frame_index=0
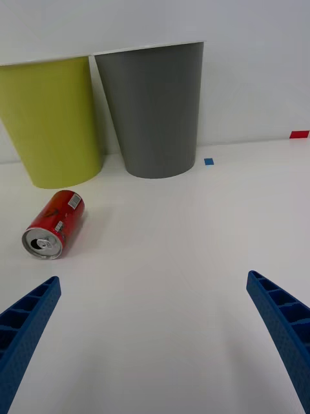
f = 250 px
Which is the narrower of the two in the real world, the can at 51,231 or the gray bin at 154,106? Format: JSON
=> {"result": "can"}
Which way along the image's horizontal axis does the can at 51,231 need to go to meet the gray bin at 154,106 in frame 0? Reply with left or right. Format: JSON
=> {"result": "right"}
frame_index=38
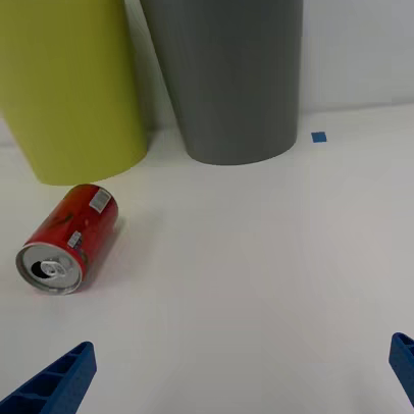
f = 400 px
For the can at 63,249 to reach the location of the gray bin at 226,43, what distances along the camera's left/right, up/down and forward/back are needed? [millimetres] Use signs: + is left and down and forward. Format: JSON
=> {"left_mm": -120, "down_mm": -211, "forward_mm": 111}
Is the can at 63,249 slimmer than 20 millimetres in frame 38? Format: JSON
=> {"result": false}
